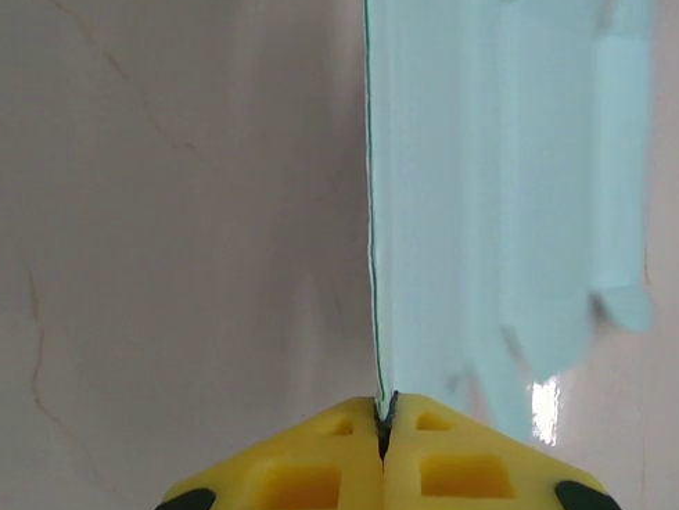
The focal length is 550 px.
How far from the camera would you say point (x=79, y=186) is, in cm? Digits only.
30.5
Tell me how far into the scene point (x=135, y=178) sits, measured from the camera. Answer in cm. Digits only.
30.6
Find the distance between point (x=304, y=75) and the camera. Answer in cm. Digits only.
31.2
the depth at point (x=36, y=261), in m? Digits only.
0.304
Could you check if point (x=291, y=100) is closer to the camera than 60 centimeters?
Yes.
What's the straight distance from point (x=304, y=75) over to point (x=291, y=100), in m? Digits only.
0.016
